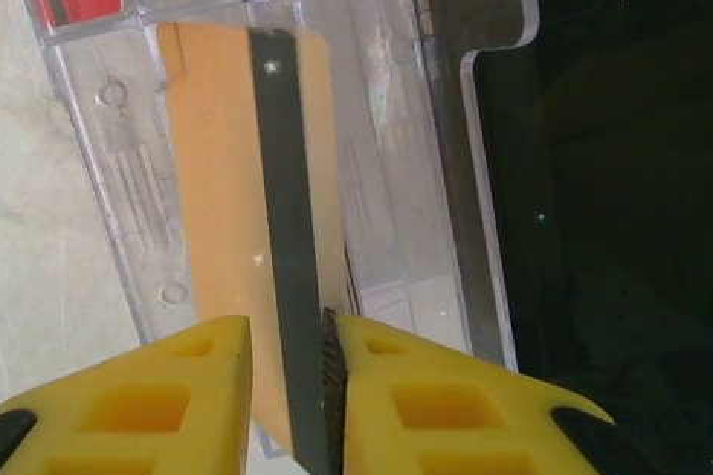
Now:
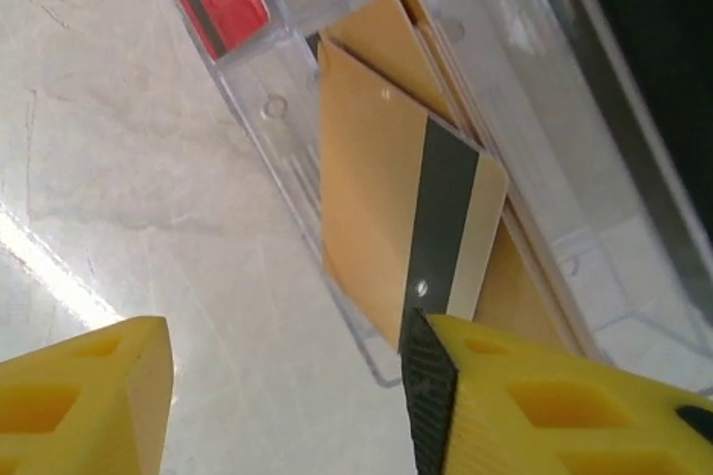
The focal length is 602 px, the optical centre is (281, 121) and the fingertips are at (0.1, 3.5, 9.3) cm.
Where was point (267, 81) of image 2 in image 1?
[110, 64]
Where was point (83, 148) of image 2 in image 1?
out of view
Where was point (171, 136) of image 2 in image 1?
out of view
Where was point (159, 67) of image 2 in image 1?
out of view
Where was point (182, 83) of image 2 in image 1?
[8, 41]
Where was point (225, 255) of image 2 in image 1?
[20, 246]
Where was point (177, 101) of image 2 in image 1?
out of view
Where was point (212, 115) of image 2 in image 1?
[37, 86]
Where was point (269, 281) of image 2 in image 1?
[65, 282]
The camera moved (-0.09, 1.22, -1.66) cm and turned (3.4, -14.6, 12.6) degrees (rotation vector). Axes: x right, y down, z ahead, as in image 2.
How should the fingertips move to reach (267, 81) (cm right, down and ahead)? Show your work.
Match in image 1: (110, 64)
Lens distortion: small
Without the rotation = (110, 64) rotated by (-3.4, 14.6, -12.6) degrees = (263, 122)
Parallax in y = 122 - 81 = 41 px
Pixels from centre = 122 - 121 = 1 px
Depth = (focal length * move down - pixels from centre * move ahead) / parallax = (602 * 1.22 - 1 * (-1.66)) / 41 = (734.44 - (-1.66)) / 41 = 736.1 / 41 = 18.0 cm
Right of the camera = (x - centre x) * depth / focal length = (267 - 281) * 18.0 / 602 = -0.4 cm
Down from the camera = (y - centre y) * depth / focal length = (81 - 121) * 18.0 / 602 = -1.2 cm
Offset = (right, down, depth) - fingertips = (-0.4, -1.2, 18.0) - (0.1, 3.5, 9.3) = (-0.5, -4.7, 8.7) cm
Would closing now pinch that exact spot? no
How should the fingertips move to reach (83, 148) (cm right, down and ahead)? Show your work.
Match in image 1: out of view, so can't triangulate
Depth ~ 19.2 cm
Right of the camera = (x - centre x) * depth / focal length = (83 - 281) * 19.2 / 602 = -6.3 cm
Down from the camera = (y - centre y) * depth / focal length = (148 - 121) * 19.2 / 602 = 0.9 cm
Offset = (right, down, depth) - fingertips = (-6.3, 0.9, 19.2) - (0.1, 3.5, 9.3) = (-6.4, -2.6, 9.9) cm
Would closing now pinch that exact spot? no
